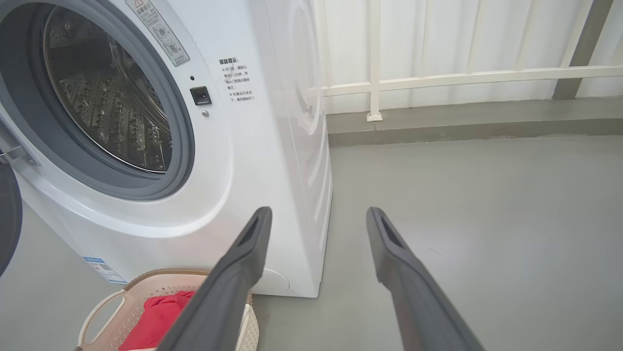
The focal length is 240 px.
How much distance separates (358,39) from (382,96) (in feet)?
1.07

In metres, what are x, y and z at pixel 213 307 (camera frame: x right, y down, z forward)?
(-0.024, 0.033, 0.060)

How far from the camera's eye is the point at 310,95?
1.685 ft

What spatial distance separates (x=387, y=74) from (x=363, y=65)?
12.7 cm

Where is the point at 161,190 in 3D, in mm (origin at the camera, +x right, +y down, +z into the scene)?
(-271, 28, 432)

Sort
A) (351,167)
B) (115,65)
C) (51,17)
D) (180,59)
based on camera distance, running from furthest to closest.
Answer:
(351,167)
(115,65)
(51,17)
(180,59)

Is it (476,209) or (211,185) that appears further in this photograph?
(476,209)

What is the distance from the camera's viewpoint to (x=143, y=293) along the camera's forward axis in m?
0.51

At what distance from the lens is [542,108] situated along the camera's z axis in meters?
1.03

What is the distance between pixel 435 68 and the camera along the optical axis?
3.550ft

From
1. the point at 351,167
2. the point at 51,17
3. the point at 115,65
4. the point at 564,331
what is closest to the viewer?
the point at 51,17

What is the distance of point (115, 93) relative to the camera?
624mm

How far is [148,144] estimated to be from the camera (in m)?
0.67

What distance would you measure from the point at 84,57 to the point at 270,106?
572 mm

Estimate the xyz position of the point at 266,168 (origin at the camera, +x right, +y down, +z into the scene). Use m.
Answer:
(-0.062, -0.010, 0.344)

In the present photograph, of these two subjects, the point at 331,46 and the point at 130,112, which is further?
the point at 331,46

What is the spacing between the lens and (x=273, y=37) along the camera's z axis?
294 mm

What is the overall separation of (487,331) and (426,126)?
834 mm

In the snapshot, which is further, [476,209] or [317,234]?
[476,209]

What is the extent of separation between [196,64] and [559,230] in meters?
0.90

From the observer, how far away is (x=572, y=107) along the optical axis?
39.45 inches

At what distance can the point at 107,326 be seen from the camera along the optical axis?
0.44m

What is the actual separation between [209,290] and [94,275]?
95.6 cm
